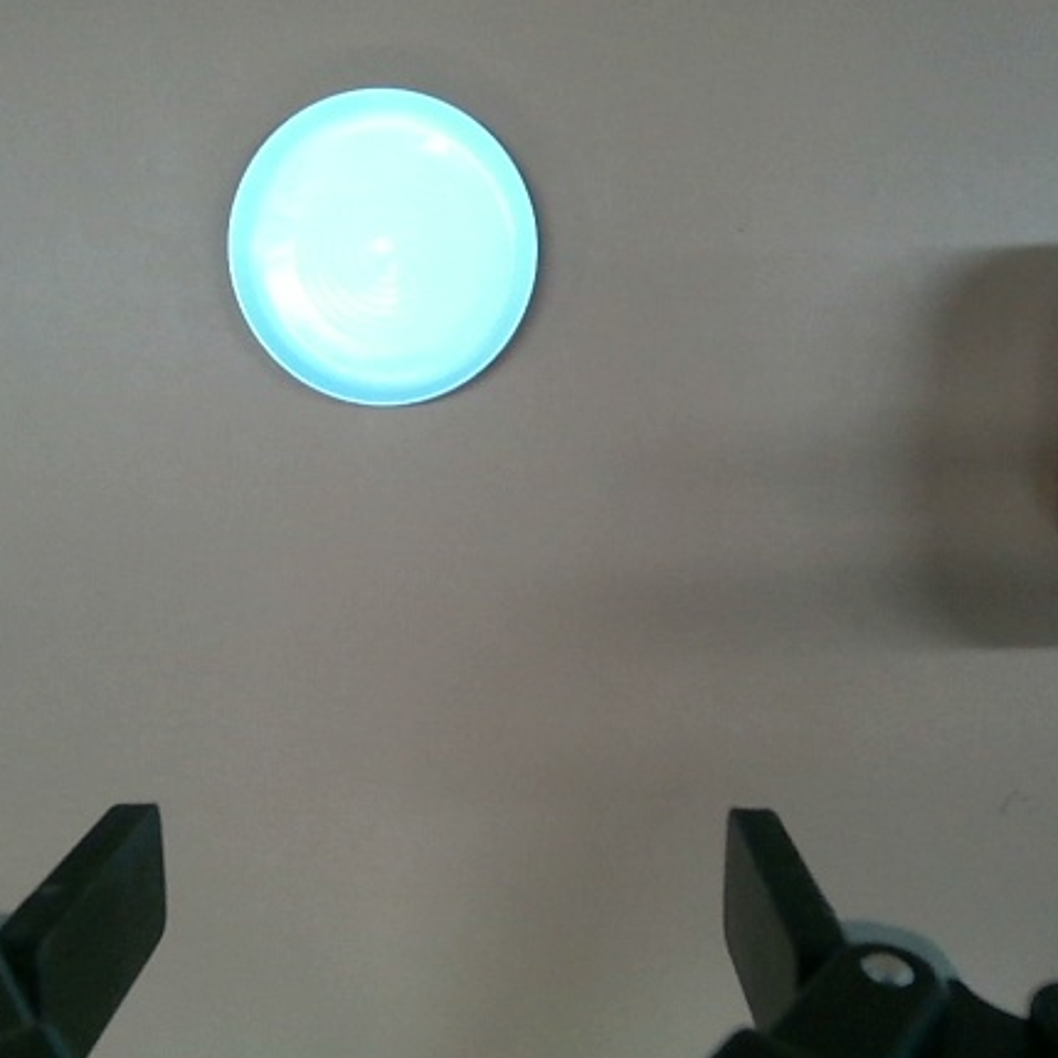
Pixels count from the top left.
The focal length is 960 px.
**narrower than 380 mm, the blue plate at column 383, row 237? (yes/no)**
Yes.

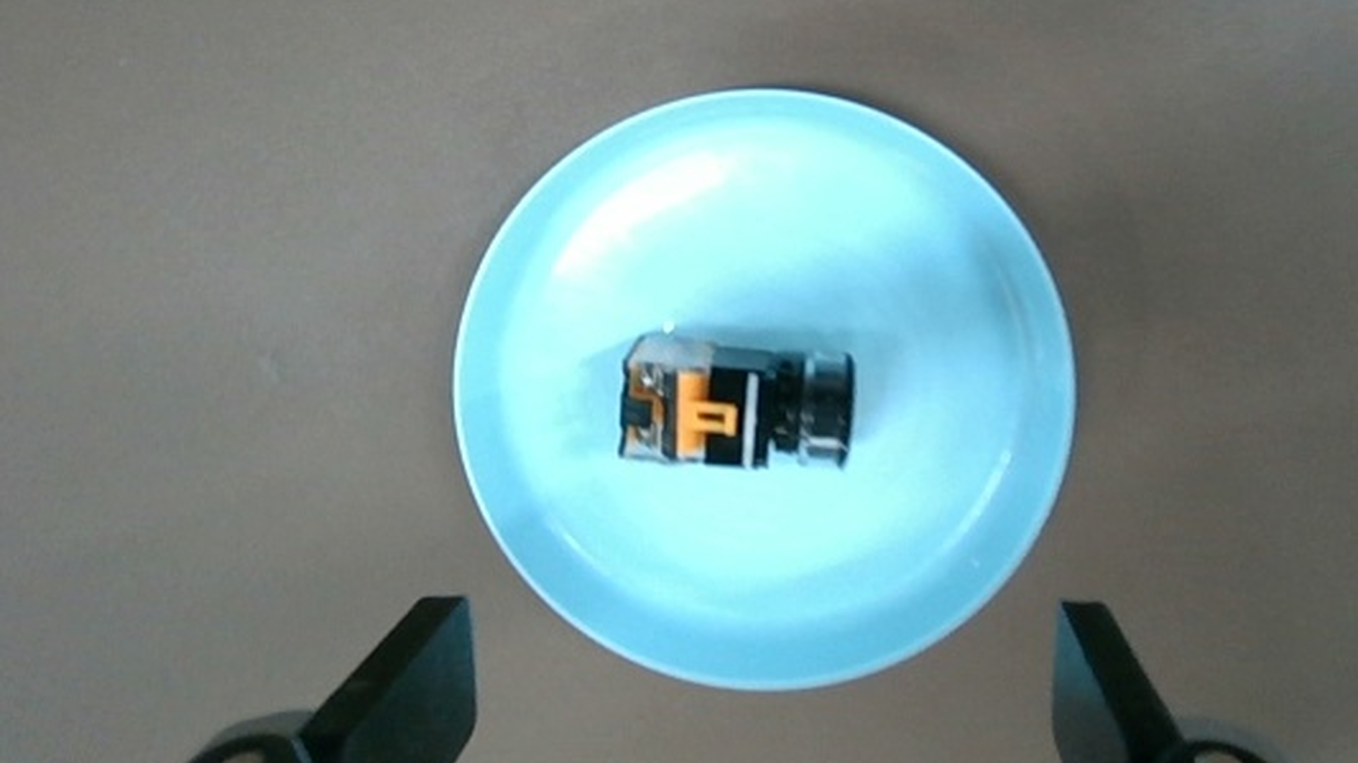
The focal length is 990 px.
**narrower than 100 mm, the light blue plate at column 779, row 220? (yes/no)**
No.

